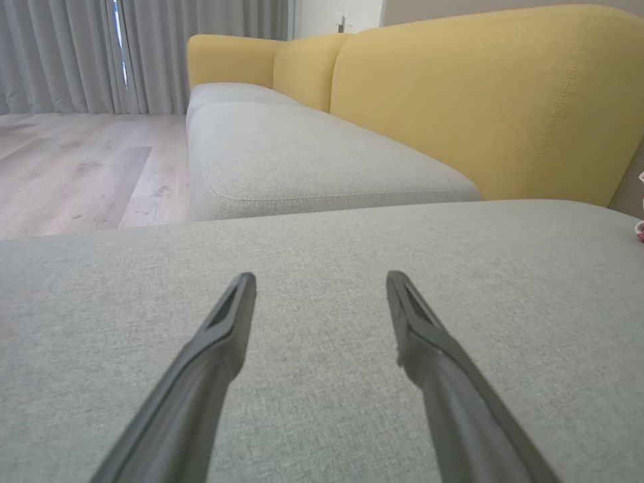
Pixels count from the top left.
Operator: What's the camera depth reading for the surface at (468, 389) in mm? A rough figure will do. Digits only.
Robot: 64
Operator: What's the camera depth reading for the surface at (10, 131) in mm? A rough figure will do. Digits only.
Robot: 2197
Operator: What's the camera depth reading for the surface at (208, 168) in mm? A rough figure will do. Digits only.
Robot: 622
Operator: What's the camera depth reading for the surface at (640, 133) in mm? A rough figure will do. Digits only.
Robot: 667
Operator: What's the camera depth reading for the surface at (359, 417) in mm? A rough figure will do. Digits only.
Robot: 144
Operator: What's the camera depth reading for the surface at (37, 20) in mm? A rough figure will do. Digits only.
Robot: 2581
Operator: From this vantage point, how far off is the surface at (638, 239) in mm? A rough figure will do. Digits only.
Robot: 375
